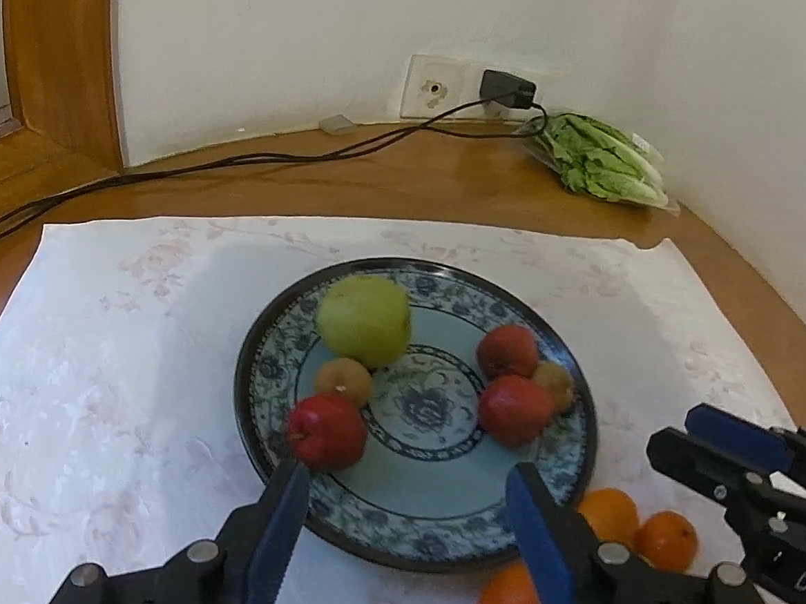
Q: If you read the photo like a line of Hebrew text, does the white flowered cloth at (97,444) come after or before the middle?
A: after
Q: A scan reads the image's pixels row by row starting from the top. Which does it reach first, the red apple at (327,432) or the green apple at (362,317)?
A: the green apple
Q: Would the white flowered cloth at (97,444) mostly fit inside a crop of the image's right half?
A: no
